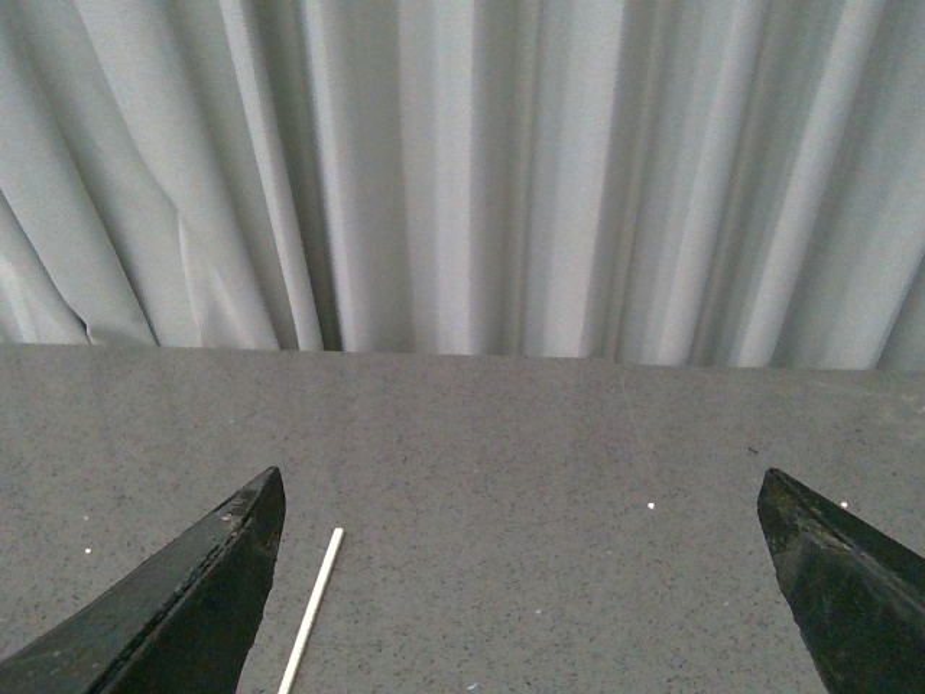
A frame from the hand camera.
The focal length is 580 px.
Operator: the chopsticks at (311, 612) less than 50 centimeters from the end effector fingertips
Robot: Yes
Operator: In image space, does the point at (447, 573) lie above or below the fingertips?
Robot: Below
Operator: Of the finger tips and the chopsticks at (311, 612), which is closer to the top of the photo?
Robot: The finger tips
